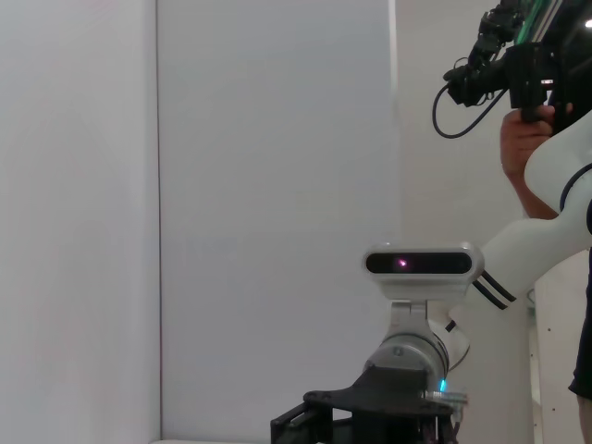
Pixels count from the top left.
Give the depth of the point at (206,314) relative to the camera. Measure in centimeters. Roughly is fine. 88
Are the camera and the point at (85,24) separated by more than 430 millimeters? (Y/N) Y.
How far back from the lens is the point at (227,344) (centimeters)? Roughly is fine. 87
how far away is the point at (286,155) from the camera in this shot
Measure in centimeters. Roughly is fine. 86
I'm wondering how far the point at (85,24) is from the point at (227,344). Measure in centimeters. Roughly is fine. 49
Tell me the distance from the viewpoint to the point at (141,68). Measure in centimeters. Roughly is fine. 89
